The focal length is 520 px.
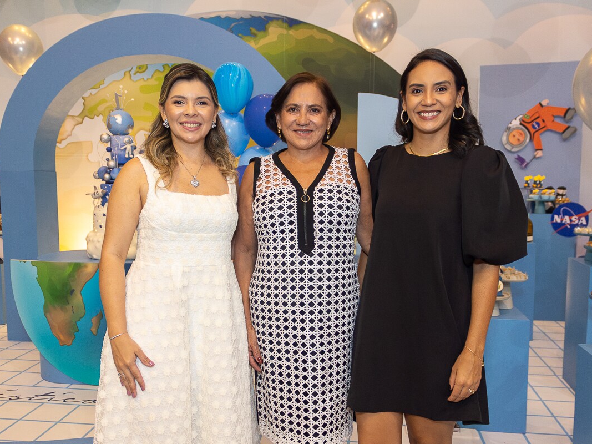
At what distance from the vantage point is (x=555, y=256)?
5.35 m

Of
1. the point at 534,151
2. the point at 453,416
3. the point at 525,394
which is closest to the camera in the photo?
the point at 453,416

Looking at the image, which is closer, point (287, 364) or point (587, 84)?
point (287, 364)

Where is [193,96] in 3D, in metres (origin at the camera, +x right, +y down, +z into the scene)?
(-0.35, -0.42, 1.76)

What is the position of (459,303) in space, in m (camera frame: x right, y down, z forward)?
(0.52, 0.26, 1.63)

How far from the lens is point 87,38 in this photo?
3.48 metres

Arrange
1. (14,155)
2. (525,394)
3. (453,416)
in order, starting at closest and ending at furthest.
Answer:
(453,416) → (525,394) → (14,155)

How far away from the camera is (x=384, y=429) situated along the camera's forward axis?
1.72m

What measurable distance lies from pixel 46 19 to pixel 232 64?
516cm

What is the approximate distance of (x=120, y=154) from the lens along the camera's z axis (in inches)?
143

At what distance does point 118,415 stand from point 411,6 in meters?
5.72

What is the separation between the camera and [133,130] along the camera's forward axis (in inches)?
268

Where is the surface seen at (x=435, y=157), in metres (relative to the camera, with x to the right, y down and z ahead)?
(0.46, -0.21, 1.68)

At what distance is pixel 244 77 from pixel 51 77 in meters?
1.69

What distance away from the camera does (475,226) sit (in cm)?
156

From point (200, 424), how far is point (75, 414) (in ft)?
5.70

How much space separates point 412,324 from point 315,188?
1.88ft

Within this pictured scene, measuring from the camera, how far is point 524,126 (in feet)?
18.9

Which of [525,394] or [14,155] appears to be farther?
[14,155]

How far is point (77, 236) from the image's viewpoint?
6894 millimetres

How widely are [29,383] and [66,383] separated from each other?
0.25m

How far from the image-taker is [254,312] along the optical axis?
189cm

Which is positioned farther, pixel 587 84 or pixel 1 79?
pixel 1 79
